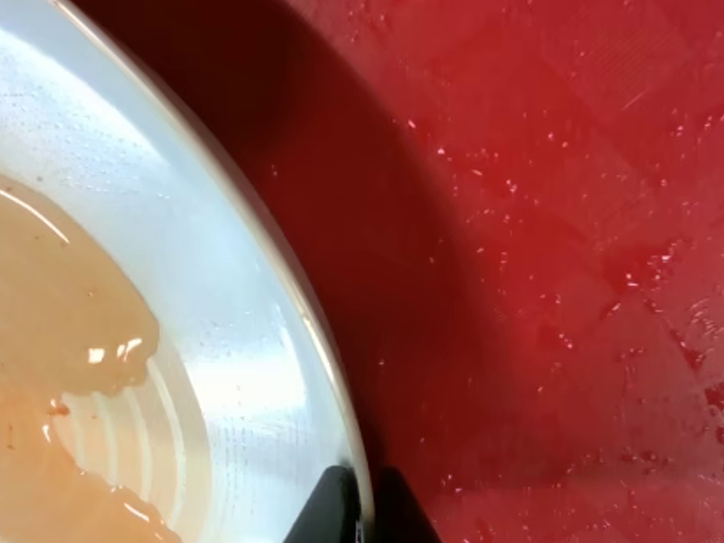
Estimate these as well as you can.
How far are the spot at (602, 205) and the spot at (204, 508) from each other in centimetres? 8.9 cm
Tell me if the spot at (388, 531) is beyond 5.4 cm from the camera. Write 1 for yes and 0 for no. 1
The spot at (602, 205) or the spot at (204, 508), which one's closer? the spot at (602, 205)
